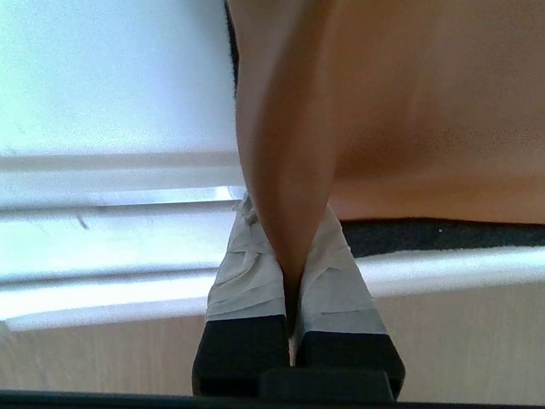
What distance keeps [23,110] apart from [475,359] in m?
0.462

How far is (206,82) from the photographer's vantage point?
0.175 metres

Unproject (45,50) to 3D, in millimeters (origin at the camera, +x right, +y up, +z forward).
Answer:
(-104, 70, 162)

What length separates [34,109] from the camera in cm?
16.0

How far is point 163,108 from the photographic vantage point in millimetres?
175

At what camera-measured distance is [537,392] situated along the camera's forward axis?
0.441m

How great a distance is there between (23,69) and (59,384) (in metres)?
0.268

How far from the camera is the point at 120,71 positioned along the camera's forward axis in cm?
17.4

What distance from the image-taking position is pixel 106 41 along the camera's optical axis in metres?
0.172

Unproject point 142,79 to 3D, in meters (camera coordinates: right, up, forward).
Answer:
(-0.063, 0.060, 0.175)

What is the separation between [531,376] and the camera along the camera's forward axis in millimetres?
433

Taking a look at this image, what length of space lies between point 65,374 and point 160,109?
0.259 meters

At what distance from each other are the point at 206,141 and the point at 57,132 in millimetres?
68

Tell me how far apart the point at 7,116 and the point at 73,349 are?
220mm

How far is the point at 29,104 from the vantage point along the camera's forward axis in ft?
0.522

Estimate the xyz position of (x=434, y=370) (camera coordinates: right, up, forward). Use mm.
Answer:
(169, -174, 397)

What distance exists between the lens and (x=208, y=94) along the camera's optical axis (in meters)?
0.176
